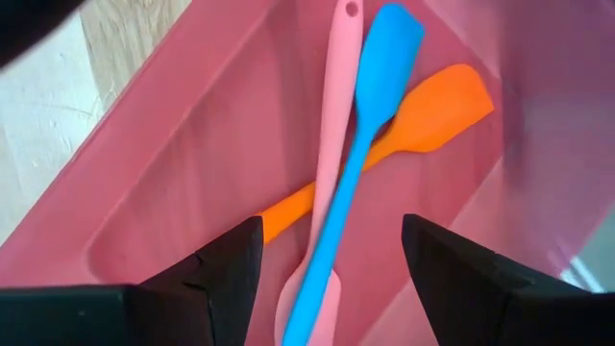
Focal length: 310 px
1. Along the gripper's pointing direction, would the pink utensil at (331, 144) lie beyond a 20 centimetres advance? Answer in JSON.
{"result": false}
